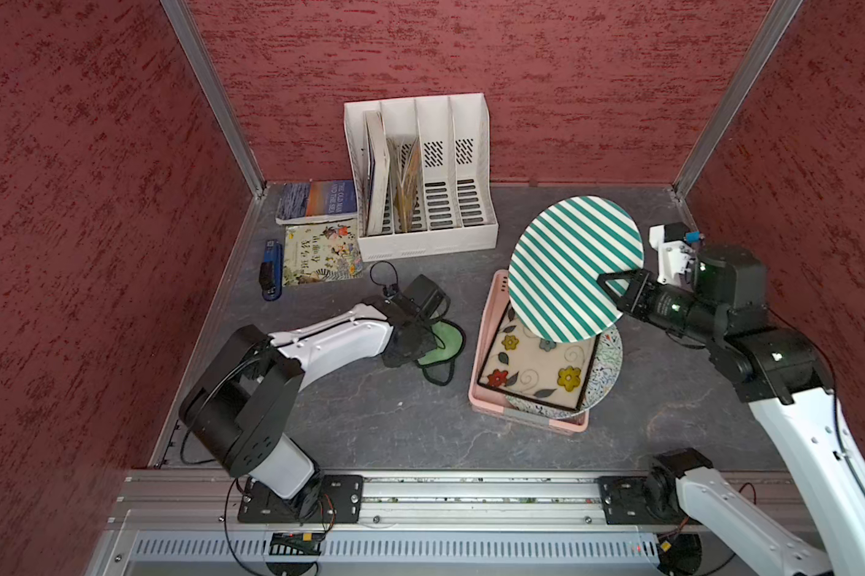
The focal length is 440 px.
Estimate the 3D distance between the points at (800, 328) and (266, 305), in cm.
109.6
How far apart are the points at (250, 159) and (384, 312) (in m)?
0.75
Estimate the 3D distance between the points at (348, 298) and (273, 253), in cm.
22.1
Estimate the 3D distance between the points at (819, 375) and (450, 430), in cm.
58.3
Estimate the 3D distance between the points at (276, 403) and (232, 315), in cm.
62.0
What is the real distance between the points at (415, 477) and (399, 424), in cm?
9.3
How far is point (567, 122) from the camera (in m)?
1.11
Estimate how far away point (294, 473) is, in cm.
61.5
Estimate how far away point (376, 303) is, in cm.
65.9
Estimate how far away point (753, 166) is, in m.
1.00
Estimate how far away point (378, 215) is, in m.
1.07
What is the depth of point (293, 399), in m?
0.47
